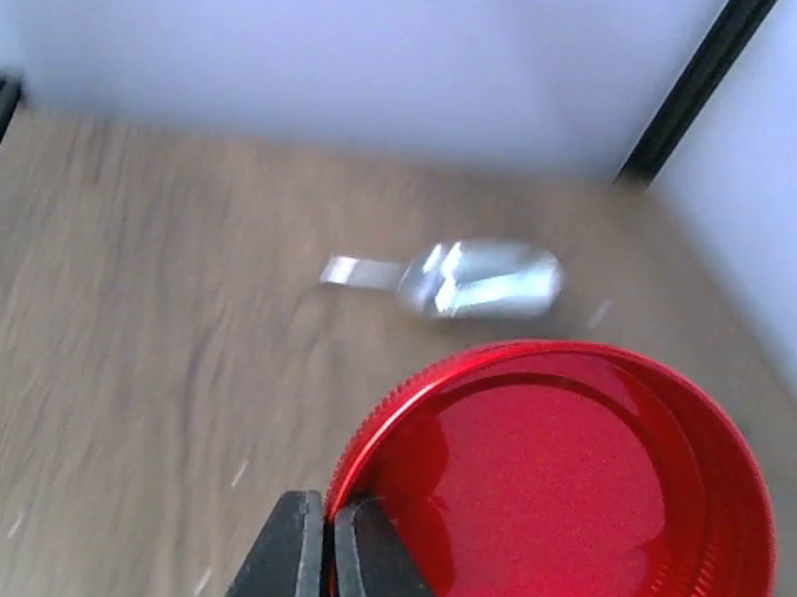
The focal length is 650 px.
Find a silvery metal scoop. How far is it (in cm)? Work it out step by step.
Position in the image: (465, 278)
Edge pixels: (321, 278), (561, 278)
Apparent size = 561 − 321 = 240 px
True size ≈ 19.2 cm
Distance = focal length × true size / apparent size = 650 × 19.2 / 240 = 52.0 cm
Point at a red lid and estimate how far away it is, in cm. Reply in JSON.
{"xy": [576, 503], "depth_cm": 10.6}
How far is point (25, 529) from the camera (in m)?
0.360
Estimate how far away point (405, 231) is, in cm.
61.4
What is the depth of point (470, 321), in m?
0.546
